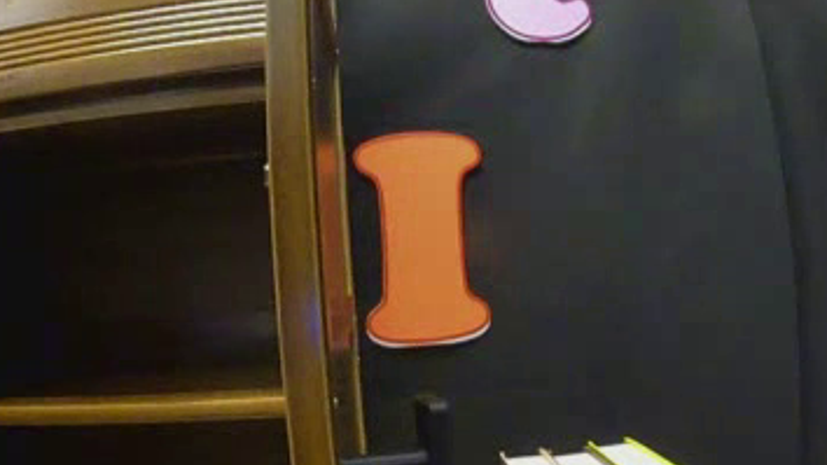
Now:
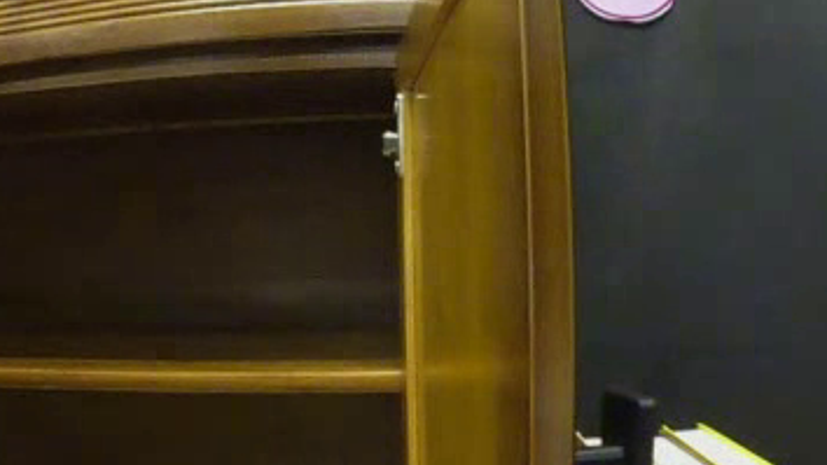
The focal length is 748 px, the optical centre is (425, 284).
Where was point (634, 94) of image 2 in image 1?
[555, 115]
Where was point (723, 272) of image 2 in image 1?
[655, 285]
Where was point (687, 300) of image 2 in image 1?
[621, 315]
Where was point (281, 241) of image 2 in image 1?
[205, 277]
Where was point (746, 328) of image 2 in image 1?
[683, 340]
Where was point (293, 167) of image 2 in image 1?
[213, 203]
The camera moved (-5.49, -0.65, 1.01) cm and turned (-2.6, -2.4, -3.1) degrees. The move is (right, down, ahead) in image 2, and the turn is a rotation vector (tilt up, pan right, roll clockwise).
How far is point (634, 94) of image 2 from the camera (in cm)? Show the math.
In image 1: (555, 115)
Lens distortion: too large to triangulate
Estimated depth: about 108.5 cm
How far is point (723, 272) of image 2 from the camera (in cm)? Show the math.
In image 1: (655, 285)
Lens distortion: too large to triangulate
Estimated depth: about 107.2 cm
